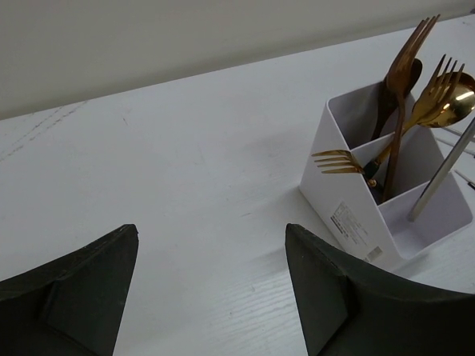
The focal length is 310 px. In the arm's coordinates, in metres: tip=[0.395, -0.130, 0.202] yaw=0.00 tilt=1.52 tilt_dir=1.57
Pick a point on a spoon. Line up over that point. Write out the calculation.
Spoon: pixel (387, 100)
Spot straight below the gripper: (214, 328)
Error right in the image ≈ 0.171 m
Error up in the image ≈ 0.184 m
Image right, in the arm's axes = (cos(yaw), sin(yaw)) = (cos(0.00), sin(0.00)) = (1.000, 0.000)
Image up, in the arm's axes = (-sin(yaw), cos(yaw)) = (0.000, 1.000)
Move = error right × image right + error up × image up = 0.171 × (1.000, 0.000) + 0.184 × (0.000, 1.000) = (0.171, 0.184) m
New position = tip + move = (0.395, -0.130) + (0.171, 0.184) = (0.566, 0.054) m
Distance to move = √(0.171² + 0.184²) = 0.251 m
Lined up already (within 0.02 m)? 0.251 ≥ 0.02, so no
